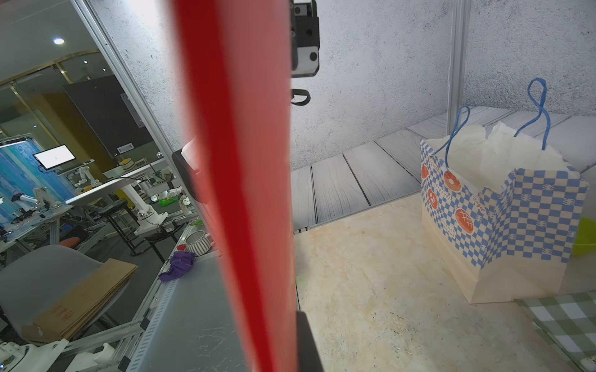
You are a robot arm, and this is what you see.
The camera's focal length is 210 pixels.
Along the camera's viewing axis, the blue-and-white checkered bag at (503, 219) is 36.6 cm out.
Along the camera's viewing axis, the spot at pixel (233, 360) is 50.2 cm out.
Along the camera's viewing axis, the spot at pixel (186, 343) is 57.5 cm out.
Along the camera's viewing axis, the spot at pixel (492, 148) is 49.1 cm out.
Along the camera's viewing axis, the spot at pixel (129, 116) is 72.2 cm out.
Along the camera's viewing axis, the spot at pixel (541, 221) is 34.9 cm out.
